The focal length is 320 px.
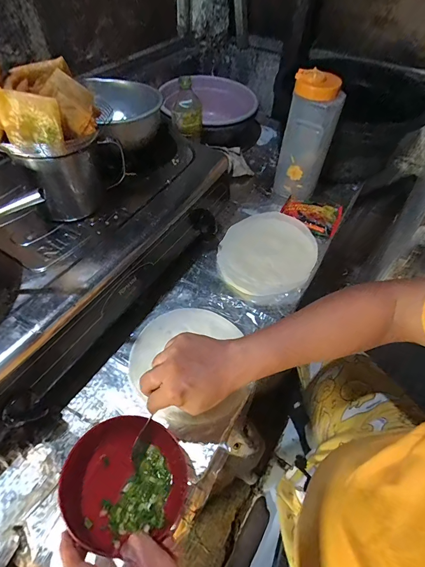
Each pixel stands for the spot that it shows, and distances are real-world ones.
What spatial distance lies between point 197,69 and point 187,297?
107.0 cm

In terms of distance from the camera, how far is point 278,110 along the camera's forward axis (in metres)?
1.151

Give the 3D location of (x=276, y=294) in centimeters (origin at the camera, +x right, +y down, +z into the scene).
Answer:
(13.0, 2.1, 64.5)

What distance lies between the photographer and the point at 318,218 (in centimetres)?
76.2

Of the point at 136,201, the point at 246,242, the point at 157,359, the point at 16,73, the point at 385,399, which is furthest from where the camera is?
the point at 246,242

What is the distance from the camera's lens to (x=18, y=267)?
1.509 ft

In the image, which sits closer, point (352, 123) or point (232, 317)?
point (232, 317)

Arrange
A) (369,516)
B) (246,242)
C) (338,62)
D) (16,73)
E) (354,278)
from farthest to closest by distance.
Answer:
(354,278) > (338,62) > (246,242) > (16,73) > (369,516)

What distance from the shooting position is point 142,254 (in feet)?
1.742

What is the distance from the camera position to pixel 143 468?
42.3 cm

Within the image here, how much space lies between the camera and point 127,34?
98.2 centimetres

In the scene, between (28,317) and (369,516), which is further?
(28,317)

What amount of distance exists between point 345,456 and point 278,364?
155 millimetres

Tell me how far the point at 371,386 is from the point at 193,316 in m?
0.353

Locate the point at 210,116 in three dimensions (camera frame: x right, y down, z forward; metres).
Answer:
(-0.006, -0.579, 1.099)

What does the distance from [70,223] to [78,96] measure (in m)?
0.185

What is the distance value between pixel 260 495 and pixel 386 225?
1081 millimetres

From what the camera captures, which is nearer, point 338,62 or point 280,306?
point 280,306

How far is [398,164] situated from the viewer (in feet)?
3.654

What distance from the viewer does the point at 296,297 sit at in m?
0.646

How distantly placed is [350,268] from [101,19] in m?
1.353

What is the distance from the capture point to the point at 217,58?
125.6 cm

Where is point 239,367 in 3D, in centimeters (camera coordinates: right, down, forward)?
(3.1, 9.5, 35.8)
